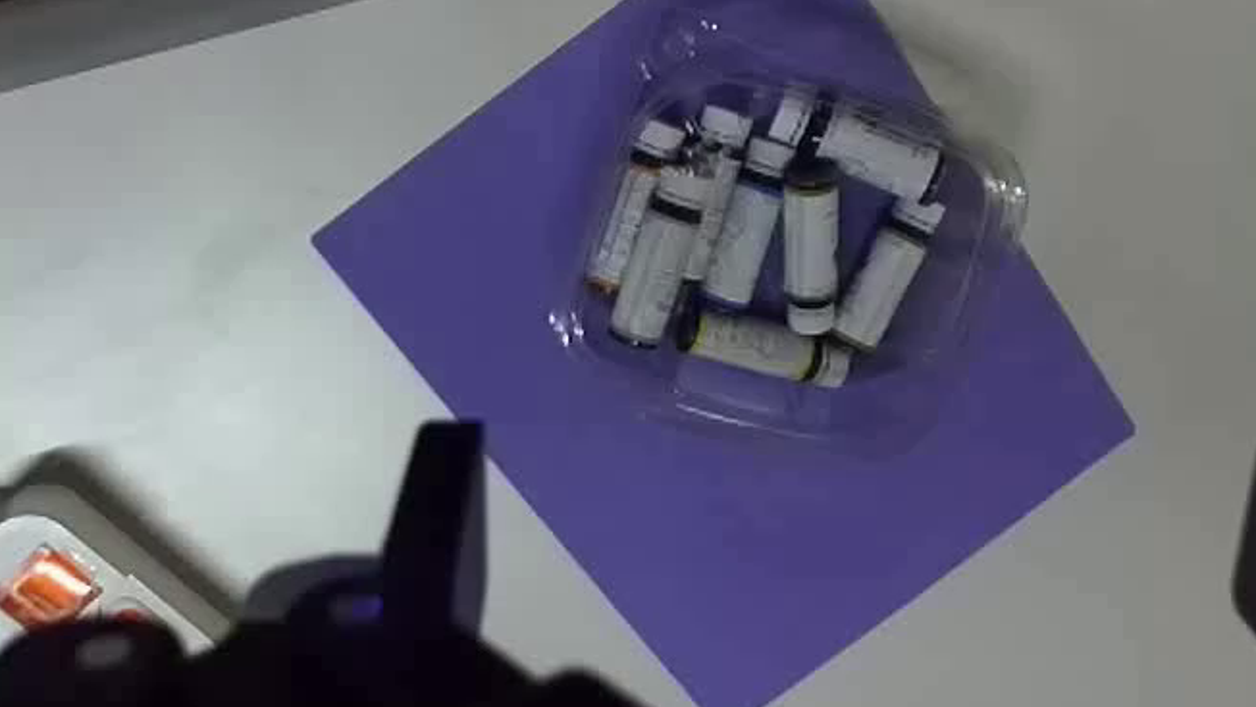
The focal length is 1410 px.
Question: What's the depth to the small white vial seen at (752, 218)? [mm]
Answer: 610 mm.

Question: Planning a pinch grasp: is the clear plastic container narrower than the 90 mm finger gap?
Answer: No.

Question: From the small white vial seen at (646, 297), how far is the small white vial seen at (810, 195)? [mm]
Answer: 82 mm.

